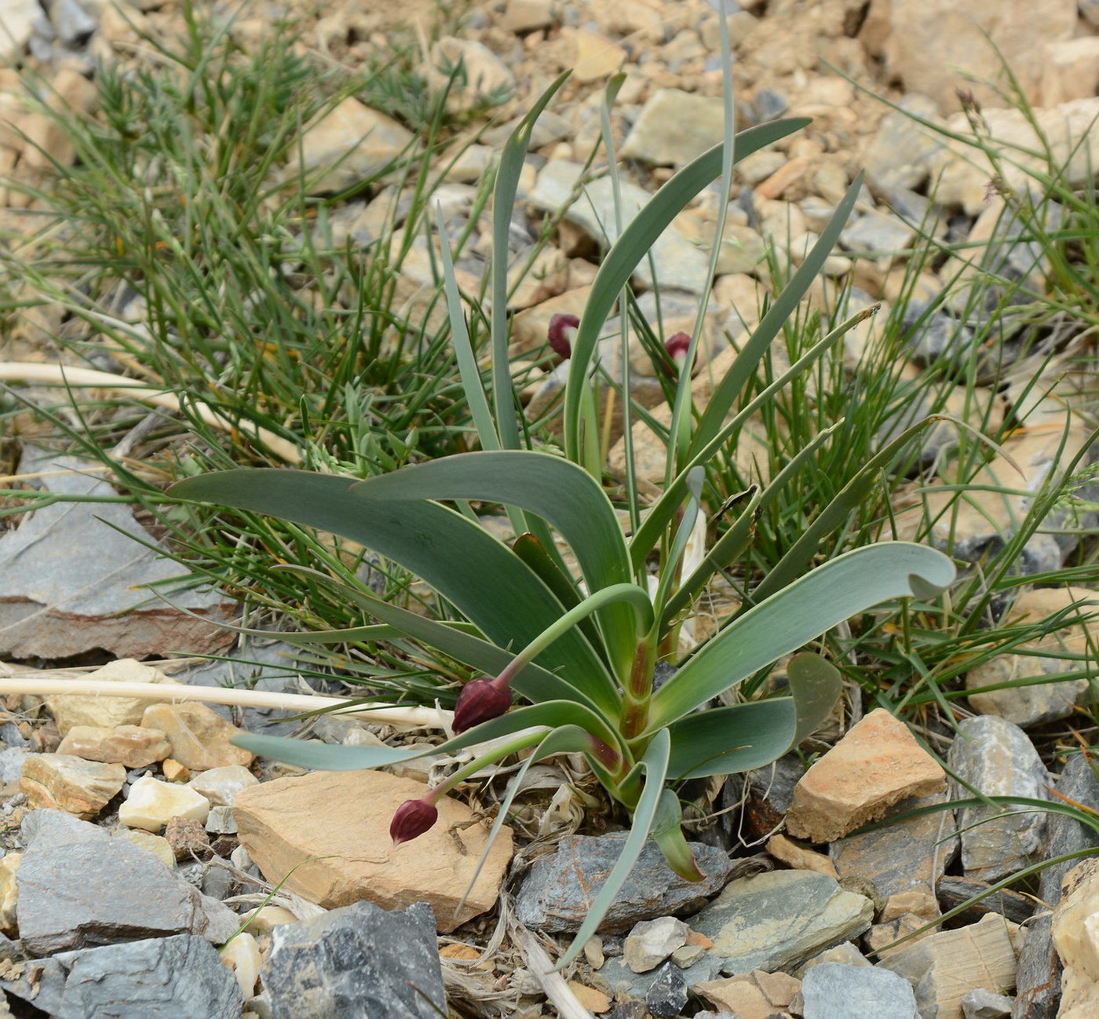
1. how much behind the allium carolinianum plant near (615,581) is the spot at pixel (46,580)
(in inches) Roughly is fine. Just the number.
5
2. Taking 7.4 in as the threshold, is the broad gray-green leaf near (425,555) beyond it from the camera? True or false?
true
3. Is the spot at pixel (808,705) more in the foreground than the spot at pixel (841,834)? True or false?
true
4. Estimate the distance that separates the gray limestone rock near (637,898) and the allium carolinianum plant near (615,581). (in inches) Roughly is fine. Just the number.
3
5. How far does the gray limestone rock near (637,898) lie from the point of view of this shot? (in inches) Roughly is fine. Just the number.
16
